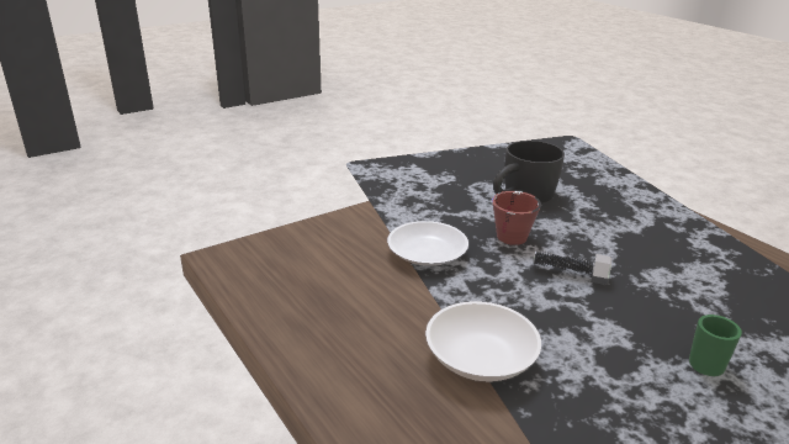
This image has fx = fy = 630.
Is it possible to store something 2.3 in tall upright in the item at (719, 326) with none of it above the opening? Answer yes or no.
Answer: no
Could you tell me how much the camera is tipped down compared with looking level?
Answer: 29°
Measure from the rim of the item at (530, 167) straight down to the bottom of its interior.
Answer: 2.1 in
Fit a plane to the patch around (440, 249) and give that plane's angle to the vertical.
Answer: 90°
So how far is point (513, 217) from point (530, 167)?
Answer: 4.4 in
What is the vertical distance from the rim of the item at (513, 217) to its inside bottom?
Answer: 1.7 in
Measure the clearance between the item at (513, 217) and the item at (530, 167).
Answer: 1.5 in
